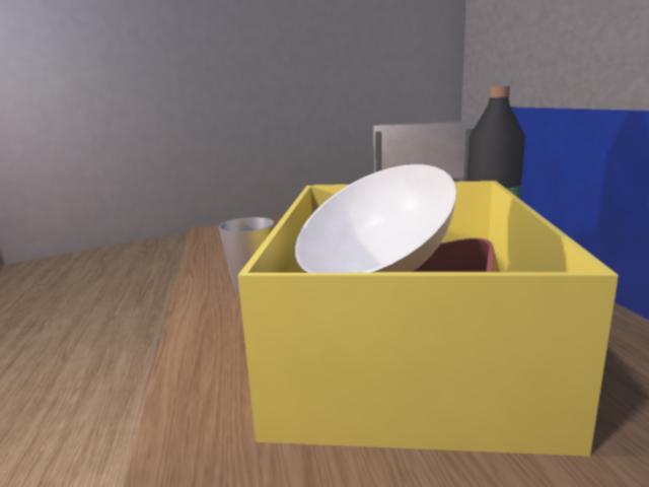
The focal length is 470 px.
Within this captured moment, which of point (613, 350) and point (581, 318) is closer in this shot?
point (581, 318)

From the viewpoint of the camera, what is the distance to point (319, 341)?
15.96 inches

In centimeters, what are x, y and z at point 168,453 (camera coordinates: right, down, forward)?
(-14.5, 19.6, 43.8)

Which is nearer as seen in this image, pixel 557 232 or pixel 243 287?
pixel 243 287

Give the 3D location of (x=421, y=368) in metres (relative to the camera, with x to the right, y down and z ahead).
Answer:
(0.083, 0.108, 0.402)

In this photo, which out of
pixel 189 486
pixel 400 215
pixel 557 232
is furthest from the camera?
pixel 400 215

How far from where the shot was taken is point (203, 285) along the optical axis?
0.828 m

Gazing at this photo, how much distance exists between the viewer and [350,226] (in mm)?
581

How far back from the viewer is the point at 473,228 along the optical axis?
2.486ft

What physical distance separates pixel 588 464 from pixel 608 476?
17 mm

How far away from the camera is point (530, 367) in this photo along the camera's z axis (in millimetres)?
391

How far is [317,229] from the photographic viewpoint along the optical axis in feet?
1.861

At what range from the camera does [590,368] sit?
38.5cm

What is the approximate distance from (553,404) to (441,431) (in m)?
0.097

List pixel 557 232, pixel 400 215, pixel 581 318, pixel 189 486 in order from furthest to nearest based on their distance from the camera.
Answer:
pixel 400 215, pixel 557 232, pixel 189 486, pixel 581 318

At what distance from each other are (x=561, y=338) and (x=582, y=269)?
0.069 metres

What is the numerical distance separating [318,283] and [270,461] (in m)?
0.172

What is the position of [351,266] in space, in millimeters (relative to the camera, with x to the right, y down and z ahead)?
(31, 26, 543)

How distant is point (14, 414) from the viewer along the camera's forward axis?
5.210 ft

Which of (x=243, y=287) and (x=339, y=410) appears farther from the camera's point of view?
(x=339, y=410)

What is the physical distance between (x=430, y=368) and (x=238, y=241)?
41.8 cm

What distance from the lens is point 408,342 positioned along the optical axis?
1.300 ft

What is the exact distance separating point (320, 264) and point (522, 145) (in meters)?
0.423
